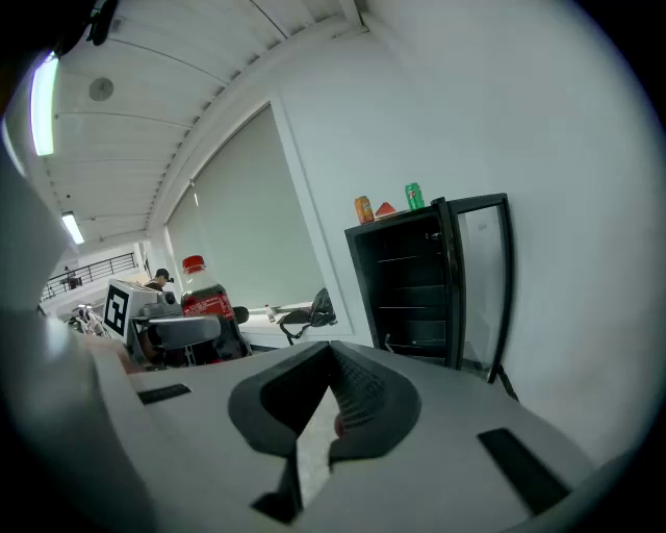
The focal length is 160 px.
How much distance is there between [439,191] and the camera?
73.6 cm

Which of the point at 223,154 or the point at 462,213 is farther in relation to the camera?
the point at 223,154

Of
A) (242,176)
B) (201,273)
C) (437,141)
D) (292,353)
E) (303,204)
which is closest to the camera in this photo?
(292,353)

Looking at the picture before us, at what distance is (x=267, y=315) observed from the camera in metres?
1.586

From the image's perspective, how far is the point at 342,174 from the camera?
93.8cm

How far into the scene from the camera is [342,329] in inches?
48.26

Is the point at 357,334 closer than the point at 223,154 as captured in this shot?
Yes

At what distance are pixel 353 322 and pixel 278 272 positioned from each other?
32.11 inches

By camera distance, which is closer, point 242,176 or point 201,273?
point 201,273

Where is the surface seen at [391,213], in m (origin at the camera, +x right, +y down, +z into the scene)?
(0.247, -0.219, 0.622)

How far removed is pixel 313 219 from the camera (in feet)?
3.583

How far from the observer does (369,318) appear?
704 mm

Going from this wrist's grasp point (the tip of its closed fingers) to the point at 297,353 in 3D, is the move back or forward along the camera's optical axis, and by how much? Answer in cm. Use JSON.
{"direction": "back", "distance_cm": 1.9}

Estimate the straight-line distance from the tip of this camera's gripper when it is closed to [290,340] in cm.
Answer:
155.7

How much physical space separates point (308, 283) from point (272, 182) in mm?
941

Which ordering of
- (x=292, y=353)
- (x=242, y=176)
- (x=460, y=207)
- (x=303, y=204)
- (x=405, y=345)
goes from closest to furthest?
(x=292, y=353), (x=460, y=207), (x=405, y=345), (x=303, y=204), (x=242, y=176)

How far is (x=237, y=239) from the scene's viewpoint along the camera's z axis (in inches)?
61.35

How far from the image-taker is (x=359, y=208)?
2.176 ft

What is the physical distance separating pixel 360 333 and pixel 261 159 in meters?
1.748

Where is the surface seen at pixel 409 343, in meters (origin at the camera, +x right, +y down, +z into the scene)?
(0.505, 0.511, 0.921)

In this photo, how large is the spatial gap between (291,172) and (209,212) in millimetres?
1435

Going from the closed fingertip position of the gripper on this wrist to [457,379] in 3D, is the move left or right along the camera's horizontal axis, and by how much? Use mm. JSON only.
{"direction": "right", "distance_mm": 60}

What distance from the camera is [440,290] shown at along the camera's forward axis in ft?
2.495

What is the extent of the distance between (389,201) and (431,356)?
987 millimetres

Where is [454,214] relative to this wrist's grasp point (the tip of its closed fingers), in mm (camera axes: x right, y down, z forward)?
(363, -203, 278)

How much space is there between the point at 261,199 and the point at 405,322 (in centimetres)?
152.0

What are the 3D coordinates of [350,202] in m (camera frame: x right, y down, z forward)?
(0.110, -0.408, 0.968)
